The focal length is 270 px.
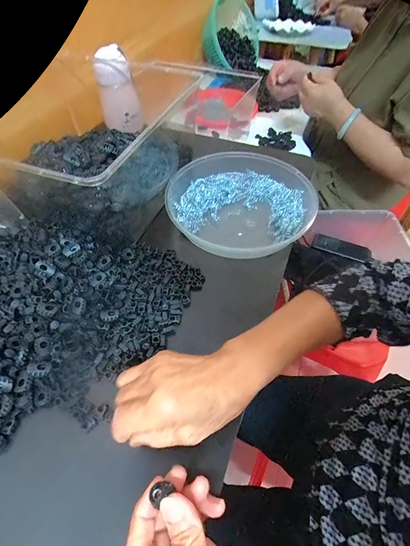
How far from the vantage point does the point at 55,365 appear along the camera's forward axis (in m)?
0.300

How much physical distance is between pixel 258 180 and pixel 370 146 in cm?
33.3

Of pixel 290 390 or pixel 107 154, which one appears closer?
pixel 107 154

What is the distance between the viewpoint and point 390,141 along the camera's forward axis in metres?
0.586

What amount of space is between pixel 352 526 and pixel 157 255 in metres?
0.371

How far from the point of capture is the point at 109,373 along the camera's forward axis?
302 mm

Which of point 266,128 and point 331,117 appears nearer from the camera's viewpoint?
point 331,117

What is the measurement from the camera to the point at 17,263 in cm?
34.9

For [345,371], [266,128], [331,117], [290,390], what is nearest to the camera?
[290,390]

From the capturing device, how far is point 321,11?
120.4 centimetres

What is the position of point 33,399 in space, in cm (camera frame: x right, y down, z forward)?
(-17.9, 13.3, 28.5)

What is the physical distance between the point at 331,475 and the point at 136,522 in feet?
0.723

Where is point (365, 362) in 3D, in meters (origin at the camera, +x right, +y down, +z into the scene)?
(0.348, 0.194, 0.574)

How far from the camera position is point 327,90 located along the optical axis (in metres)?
0.594

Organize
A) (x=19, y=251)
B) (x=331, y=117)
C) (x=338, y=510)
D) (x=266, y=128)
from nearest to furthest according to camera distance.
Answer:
(x=338, y=510), (x=19, y=251), (x=331, y=117), (x=266, y=128)

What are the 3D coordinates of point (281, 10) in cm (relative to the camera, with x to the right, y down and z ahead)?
(33.1, -112.9, 119.7)

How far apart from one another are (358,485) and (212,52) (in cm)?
120.4

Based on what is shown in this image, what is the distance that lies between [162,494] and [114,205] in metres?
0.300

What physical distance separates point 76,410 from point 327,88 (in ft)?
2.418

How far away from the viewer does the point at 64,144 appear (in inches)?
19.34

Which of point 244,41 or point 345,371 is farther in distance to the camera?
point 244,41

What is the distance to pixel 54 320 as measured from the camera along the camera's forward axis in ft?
0.986

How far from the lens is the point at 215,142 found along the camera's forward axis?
2.020ft
